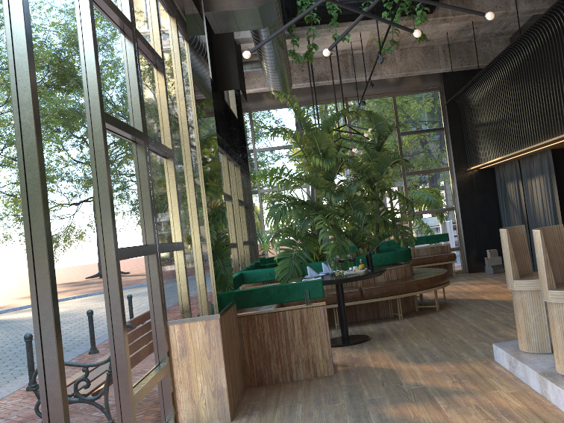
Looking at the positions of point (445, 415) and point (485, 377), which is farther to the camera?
point (485, 377)

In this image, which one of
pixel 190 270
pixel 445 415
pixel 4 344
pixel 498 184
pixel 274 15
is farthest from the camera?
pixel 498 184

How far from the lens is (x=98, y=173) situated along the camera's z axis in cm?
398

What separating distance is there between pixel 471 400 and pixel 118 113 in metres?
3.09

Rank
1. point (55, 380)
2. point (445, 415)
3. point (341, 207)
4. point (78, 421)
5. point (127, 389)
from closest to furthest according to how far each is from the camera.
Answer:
1. point (55, 380)
2. point (78, 421)
3. point (127, 389)
4. point (445, 415)
5. point (341, 207)

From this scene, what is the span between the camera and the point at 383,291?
27.2 feet

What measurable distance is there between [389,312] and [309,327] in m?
3.02

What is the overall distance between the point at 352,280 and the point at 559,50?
3.79m

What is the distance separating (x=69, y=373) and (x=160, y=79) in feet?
8.09

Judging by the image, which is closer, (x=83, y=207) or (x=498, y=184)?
(x=83, y=207)

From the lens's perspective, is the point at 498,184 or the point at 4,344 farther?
the point at 498,184

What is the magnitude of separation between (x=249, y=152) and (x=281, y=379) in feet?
13.6

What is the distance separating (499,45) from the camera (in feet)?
40.0

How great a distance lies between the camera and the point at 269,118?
13268 mm

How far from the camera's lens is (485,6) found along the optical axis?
8.89m

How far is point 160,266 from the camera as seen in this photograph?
4991 millimetres

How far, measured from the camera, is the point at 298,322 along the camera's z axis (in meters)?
5.93

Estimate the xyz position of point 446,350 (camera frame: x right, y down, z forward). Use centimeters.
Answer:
(156, 132, 620)

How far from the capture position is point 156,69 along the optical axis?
16.5 feet

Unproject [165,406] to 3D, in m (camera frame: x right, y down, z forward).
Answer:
(-0.81, 1.38, 4.90)

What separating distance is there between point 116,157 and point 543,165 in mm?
7477

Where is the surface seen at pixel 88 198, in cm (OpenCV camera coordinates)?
(-104, -7, 378)

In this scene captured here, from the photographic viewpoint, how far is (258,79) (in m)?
12.4
